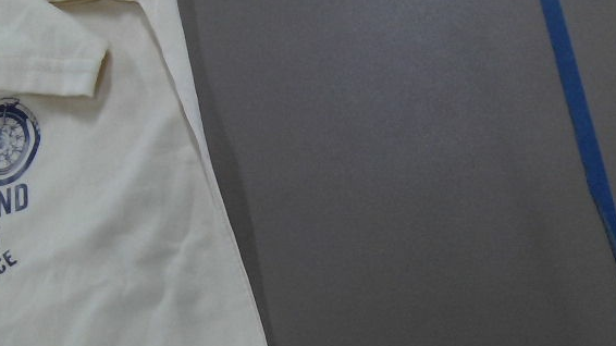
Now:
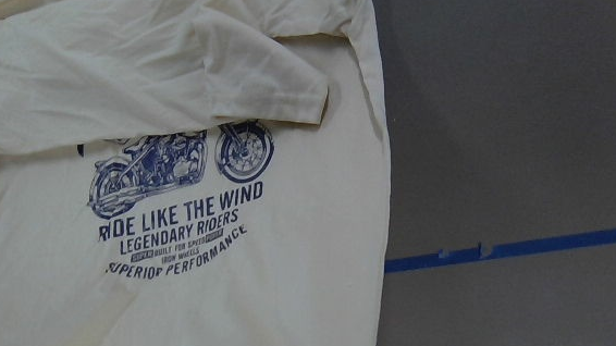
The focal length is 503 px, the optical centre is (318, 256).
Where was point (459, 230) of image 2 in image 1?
out of view
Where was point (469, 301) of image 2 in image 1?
out of view
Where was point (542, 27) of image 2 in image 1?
[484, 301]
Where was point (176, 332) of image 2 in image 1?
out of view
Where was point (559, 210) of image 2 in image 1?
out of view
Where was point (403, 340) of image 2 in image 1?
out of view
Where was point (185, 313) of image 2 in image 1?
out of view
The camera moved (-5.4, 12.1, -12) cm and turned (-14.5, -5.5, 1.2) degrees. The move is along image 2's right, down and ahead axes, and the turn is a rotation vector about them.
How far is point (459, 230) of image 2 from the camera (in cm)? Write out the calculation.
Match in image 1: out of view, so can't triangulate
Estimated depth ≈ 37.6 cm
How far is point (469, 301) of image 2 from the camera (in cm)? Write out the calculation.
Match in image 1: out of view, so can't triangulate
Estimated depth ≈ 36.4 cm
